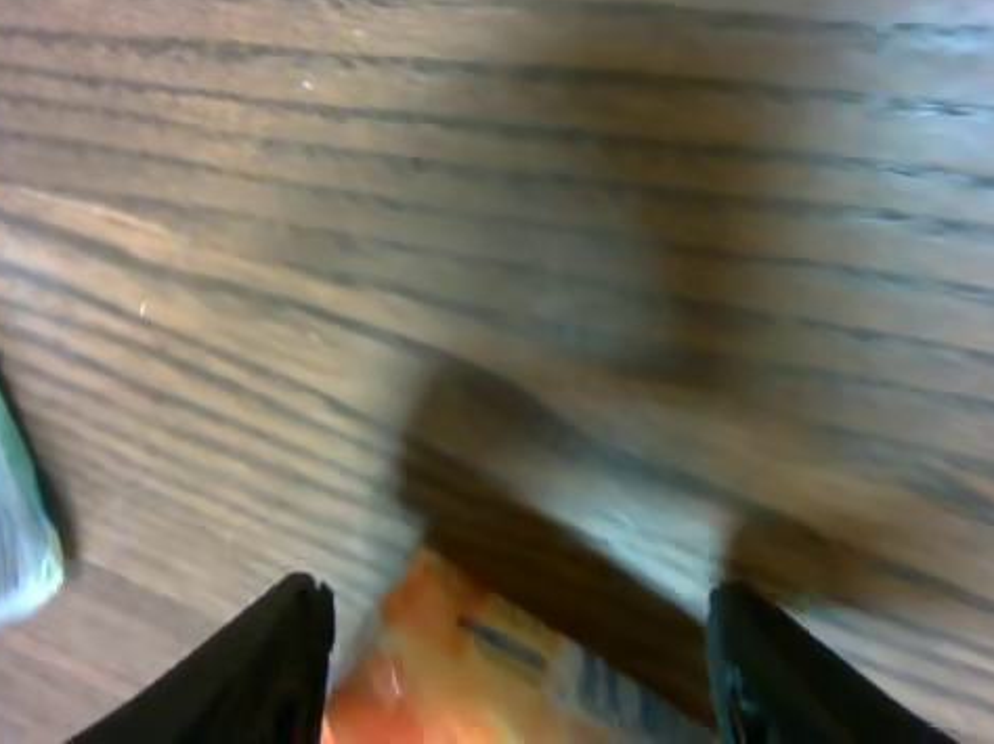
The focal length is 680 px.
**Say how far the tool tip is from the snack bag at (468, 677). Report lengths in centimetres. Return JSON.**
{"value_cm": 1.2}

